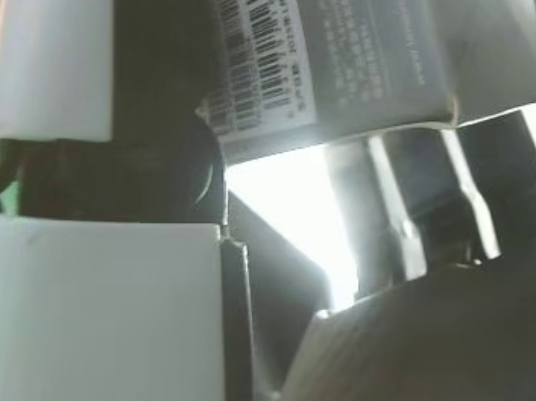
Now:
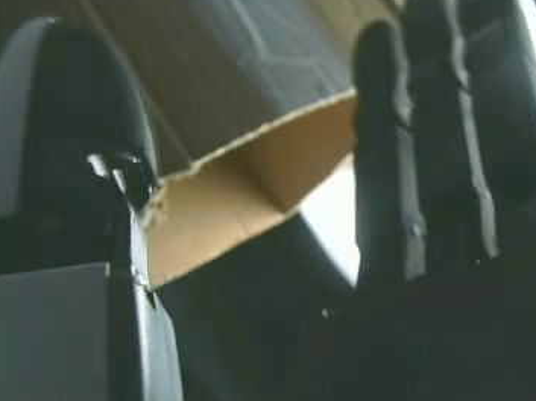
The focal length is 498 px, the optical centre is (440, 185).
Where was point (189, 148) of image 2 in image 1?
out of view
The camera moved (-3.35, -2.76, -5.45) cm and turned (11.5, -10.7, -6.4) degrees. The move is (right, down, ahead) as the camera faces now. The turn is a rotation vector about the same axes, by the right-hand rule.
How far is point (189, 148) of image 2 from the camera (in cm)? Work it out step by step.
In image 1: out of view, so can't triangulate
Depth by eye: about 18.5 cm
